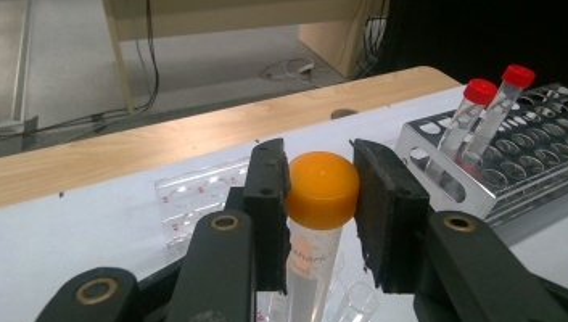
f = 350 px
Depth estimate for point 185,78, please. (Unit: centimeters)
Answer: 183.3 centimeters
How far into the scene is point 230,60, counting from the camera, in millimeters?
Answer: 2033 millimeters
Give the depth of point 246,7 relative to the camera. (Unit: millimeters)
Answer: 1491 millimeters
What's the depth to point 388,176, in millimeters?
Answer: 83 millimeters
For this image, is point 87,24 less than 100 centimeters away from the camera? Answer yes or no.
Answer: no
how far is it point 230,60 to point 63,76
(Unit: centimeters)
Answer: 87.5 centimeters
